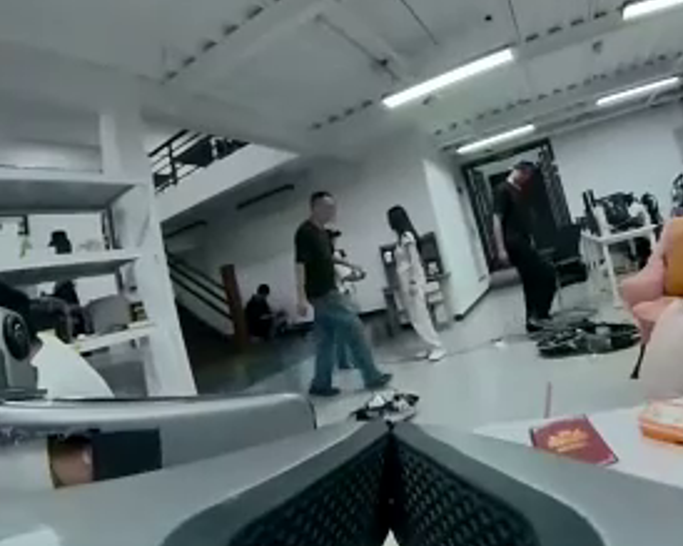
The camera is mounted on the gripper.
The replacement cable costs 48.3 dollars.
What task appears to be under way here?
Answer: No clear task can be seen, as the gripper isn't holding or handling anything.
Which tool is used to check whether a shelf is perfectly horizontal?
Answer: A spirit level
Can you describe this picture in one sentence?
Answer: A gripper's view looks out over a large white indoor space with shelves, stairs, ceiling lights and several people standing or walking around.
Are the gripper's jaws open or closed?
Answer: They look closed.
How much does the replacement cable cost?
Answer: The replacement cable costs 48.3 dollars.
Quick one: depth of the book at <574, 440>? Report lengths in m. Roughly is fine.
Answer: 0.8 m
